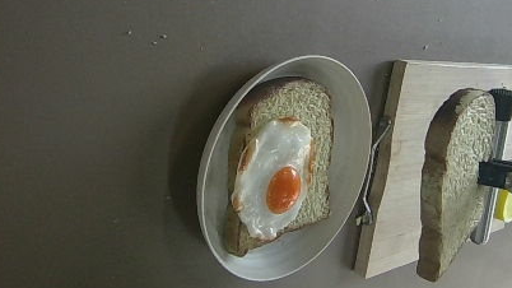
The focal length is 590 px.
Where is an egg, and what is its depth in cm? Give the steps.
Pixel: (275, 165)
Endpoints: (253, 236), (292, 118)
Span in the image = √((292 − 253)² + (236 − 118)²) = 124 px
True span ≈ 10.2 cm
Depth = focal length × true span ÷ span in the image = 590 × 10.2 ÷ 124 = 48.5 cm
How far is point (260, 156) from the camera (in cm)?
46.5
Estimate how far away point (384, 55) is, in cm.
59.8
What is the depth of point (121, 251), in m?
0.430
